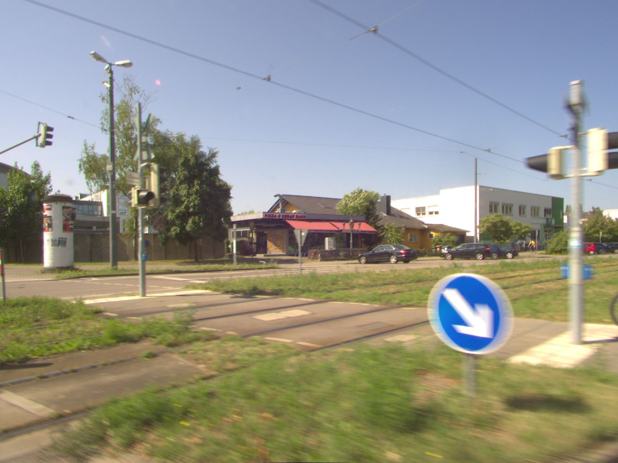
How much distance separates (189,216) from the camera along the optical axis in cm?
2824

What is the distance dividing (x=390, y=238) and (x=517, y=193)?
34.8 metres

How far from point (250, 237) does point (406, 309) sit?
28.8m

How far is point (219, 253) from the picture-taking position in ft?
111

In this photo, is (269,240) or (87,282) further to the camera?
(269,240)

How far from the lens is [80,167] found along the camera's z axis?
25439mm

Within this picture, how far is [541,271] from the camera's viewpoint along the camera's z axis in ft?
66.4

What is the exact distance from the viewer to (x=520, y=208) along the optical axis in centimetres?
6471

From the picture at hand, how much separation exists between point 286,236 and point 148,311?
27884mm

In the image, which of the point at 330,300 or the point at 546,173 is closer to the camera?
the point at 546,173

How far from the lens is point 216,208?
1173 inches

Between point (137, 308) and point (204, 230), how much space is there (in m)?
19.9

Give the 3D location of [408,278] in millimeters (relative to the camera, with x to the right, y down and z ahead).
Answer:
(4047, 1854, 15444)

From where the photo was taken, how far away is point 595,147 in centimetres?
537

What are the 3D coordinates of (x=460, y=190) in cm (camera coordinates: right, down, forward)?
(2271, -597, 5747)

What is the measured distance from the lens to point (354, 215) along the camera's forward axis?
133 ft

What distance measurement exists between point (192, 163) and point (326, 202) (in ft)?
83.2

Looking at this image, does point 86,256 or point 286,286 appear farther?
point 86,256

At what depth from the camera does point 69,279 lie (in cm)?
1602

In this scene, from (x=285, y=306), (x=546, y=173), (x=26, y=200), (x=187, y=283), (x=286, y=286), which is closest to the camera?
(x=546, y=173)

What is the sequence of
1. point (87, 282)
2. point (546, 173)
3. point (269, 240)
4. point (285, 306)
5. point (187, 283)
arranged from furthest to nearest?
point (269, 240), point (87, 282), point (187, 283), point (285, 306), point (546, 173)

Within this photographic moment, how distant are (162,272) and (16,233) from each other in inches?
686

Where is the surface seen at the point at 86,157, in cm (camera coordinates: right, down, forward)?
(-1514, -480, 2567)
